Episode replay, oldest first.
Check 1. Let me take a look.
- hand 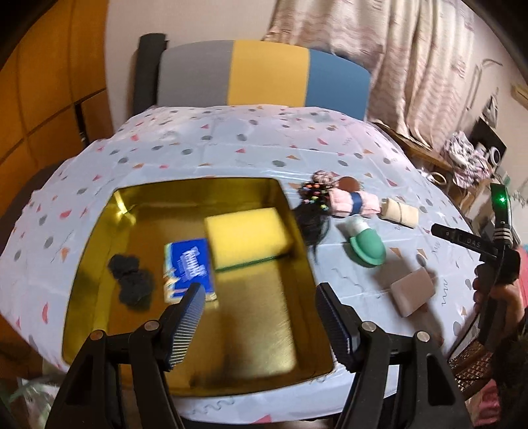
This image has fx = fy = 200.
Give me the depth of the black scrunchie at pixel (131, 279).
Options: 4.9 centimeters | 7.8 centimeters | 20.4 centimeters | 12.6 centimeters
20.4 centimeters
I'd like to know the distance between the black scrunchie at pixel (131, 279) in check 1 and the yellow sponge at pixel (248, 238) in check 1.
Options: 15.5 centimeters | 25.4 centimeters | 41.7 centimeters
15.5 centimeters
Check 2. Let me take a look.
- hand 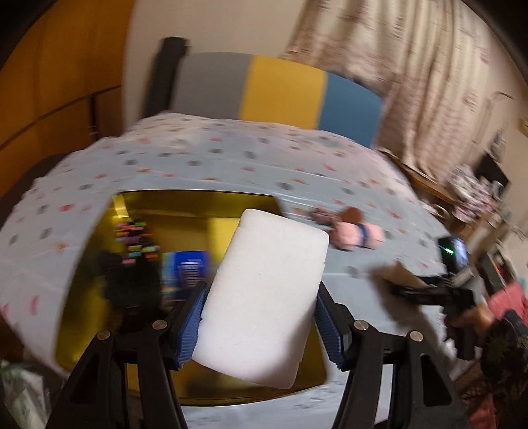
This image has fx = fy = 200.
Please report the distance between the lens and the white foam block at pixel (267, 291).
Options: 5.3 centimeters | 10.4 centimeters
10.4 centimeters
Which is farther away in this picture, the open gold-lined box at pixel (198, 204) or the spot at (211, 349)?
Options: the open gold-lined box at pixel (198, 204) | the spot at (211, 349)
the open gold-lined box at pixel (198, 204)
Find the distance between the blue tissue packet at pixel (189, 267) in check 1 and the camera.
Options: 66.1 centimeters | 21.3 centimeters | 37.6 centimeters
21.3 centimeters
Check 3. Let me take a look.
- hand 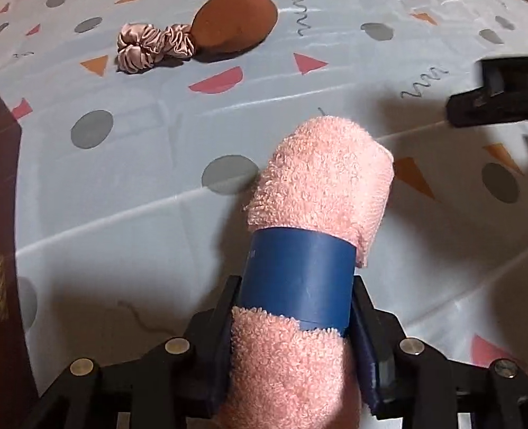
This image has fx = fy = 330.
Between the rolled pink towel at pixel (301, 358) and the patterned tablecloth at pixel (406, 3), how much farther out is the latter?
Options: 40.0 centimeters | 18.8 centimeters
18.8 centimeters
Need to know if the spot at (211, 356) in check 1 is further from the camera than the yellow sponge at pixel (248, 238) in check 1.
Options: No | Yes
No
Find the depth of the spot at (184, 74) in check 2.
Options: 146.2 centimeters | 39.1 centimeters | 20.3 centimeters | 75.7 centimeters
75.7 centimeters
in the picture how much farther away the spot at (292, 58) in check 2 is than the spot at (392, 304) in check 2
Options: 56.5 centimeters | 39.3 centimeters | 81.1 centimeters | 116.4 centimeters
56.5 centimeters
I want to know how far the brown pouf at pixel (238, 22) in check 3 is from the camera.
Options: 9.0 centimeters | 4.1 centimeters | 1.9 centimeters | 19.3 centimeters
19.3 centimeters
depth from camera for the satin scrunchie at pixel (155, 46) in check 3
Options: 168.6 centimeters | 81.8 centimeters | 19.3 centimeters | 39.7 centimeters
19.3 centimeters
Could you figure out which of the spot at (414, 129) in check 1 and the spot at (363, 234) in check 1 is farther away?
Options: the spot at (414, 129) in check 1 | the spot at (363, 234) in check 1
the spot at (414, 129) in check 1
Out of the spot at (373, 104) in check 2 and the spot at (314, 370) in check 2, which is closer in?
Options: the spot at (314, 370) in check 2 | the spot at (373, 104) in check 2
the spot at (314, 370) in check 2
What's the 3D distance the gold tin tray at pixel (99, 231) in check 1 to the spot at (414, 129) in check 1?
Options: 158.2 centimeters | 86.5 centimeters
158.2 centimeters
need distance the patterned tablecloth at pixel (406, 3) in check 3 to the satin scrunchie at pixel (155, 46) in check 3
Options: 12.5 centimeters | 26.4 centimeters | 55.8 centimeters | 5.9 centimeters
26.4 centimeters
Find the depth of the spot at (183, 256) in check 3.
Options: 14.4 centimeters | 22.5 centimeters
14.4 centimeters
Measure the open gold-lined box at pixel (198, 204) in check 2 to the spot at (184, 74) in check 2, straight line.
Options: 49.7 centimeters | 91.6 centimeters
91.6 centimeters
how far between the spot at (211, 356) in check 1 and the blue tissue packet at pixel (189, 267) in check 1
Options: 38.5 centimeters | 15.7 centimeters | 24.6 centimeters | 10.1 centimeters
10.1 centimeters
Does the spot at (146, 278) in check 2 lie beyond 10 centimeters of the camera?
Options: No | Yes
Yes
